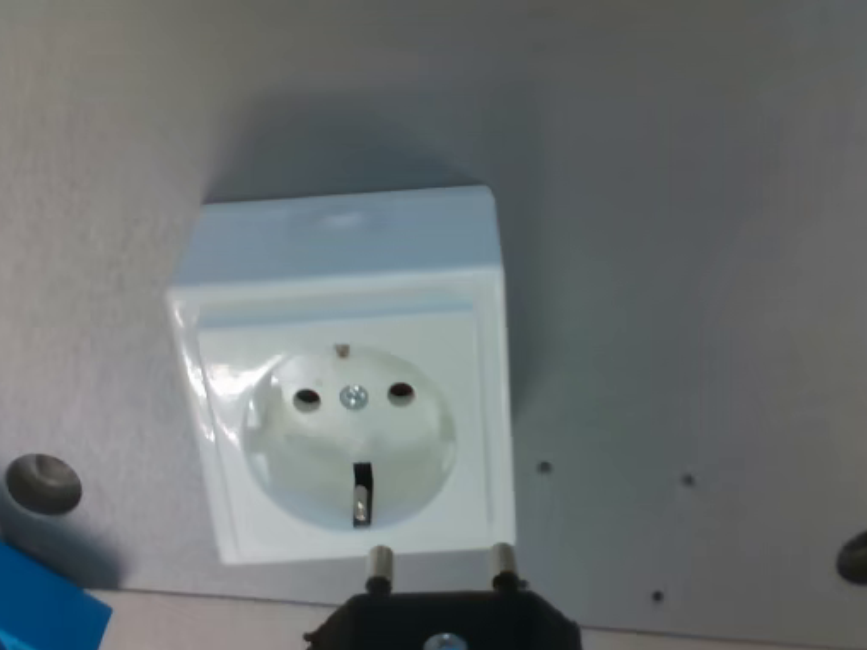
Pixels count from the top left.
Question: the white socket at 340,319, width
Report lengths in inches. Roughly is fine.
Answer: 2

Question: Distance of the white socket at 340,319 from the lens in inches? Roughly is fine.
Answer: 7

